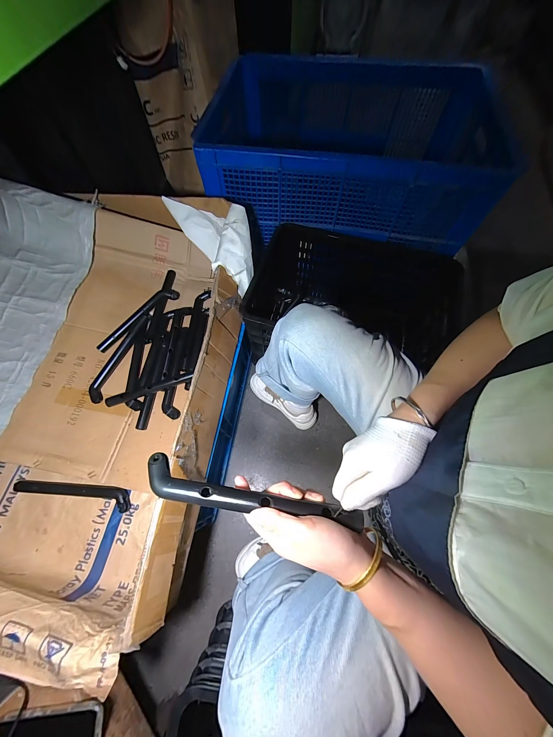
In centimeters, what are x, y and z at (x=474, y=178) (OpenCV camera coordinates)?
(47.0, -45.1, 60.9)

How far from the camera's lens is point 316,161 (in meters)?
0.601

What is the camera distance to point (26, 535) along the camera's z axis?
1.686 feet

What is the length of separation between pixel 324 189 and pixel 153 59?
24.20 inches

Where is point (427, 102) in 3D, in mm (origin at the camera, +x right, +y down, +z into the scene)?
(476, -837, 807)

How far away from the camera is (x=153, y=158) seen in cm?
92.4

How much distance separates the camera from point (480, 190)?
63.8 cm

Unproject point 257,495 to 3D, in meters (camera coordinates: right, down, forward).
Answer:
(-0.021, 0.140, 0.282)

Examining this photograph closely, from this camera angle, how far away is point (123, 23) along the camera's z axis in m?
0.637

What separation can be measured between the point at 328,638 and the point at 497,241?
155.3cm

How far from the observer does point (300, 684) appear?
0.913ft

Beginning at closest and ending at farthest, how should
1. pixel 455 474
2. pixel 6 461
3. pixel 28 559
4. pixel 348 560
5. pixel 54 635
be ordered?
pixel 455 474 → pixel 348 560 → pixel 54 635 → pixel 28 559 → pixel 6 461

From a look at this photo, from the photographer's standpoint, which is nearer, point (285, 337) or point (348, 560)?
point (348, 560)

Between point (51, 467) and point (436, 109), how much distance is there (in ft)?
4.829

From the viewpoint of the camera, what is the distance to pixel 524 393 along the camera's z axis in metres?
0.196

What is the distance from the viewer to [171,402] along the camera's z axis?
0.610 metres

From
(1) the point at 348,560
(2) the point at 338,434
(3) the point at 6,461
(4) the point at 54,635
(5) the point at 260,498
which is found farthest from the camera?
(2) the point at 338,434

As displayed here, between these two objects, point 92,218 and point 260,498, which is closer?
point 260,498

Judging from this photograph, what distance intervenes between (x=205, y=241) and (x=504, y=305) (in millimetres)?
692

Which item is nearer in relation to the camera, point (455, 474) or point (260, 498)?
point (455, 474)

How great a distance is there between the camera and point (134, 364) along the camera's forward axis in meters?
0.653

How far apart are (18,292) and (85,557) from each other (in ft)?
2.159

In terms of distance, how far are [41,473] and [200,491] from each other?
1.680 ft
